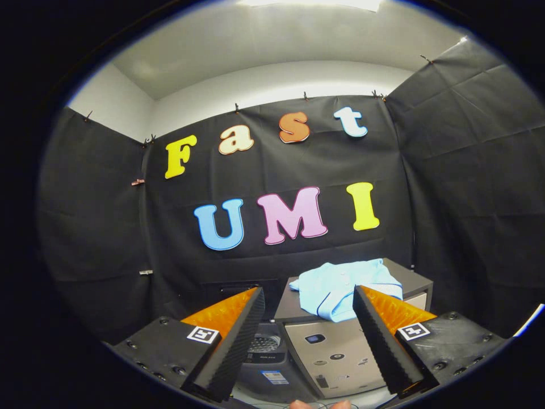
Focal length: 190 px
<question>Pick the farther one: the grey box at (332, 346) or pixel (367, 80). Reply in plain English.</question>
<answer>Farther: pixel (367, 80)</answer>
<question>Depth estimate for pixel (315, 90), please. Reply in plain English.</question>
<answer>The depth is 118.6 cm.</answer>
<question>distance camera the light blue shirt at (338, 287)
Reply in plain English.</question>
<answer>40.7 cm or so.</answer>
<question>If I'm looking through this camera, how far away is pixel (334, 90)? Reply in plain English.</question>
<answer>Roughly 116.4 cm from the viewpoint.</answer>
